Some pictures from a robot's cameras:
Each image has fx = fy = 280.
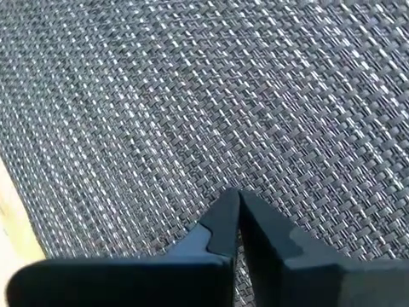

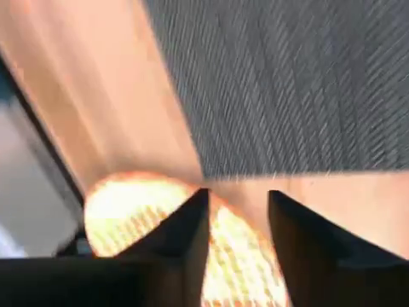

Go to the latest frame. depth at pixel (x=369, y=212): 18.3cm.
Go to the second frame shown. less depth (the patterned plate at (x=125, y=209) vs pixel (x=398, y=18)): Pixel (x=398, y=18).
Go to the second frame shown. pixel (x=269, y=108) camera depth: 17.5cm.
